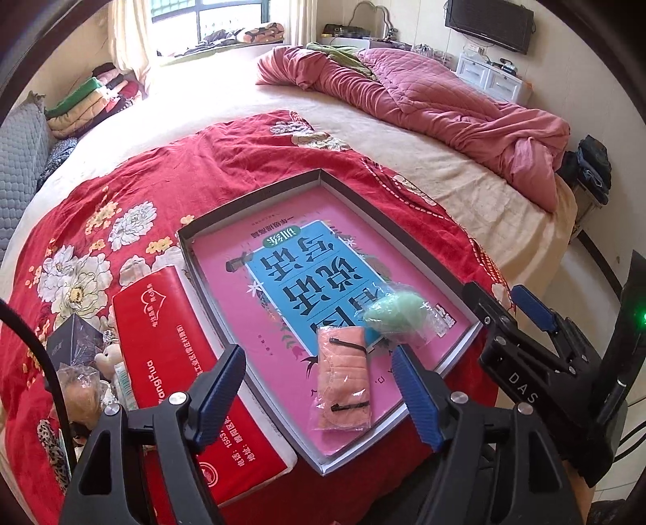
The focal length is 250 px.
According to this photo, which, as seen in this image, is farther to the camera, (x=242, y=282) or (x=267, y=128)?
(x=267, y=128)

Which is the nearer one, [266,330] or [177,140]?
[266,330]

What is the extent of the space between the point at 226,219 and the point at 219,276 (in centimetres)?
8.5

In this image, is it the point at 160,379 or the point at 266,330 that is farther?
the point at 266,330

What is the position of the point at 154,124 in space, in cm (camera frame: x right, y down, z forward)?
(-59.5, -56.8, 60.1)

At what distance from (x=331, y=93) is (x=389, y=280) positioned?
761 mm

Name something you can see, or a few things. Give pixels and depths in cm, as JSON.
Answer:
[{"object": "blue panel", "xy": [307, 283], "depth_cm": 26.4}, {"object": "red flowered cloth", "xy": [169, 190], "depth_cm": 36.5}, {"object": "red tissue pack", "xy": [178, 347], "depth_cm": 13.9}, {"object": "crumpled pink quilt", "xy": [436, 101], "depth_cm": 50.1}, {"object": "shallow dark-rimmed tray", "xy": [347, 190], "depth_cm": 31.8}]

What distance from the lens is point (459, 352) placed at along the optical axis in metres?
0.20

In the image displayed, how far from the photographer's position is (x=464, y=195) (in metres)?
0.38

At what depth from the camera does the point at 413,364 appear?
0.10m

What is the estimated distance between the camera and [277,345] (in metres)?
0.23

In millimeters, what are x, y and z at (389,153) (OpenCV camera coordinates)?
(142, -267, 450)

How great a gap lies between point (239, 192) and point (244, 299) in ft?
0.62

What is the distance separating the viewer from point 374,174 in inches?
14.29

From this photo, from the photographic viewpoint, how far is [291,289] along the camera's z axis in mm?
259

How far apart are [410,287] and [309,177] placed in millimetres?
211

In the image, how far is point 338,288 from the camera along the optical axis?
0.26 metres

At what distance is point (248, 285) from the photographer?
26.0 cm
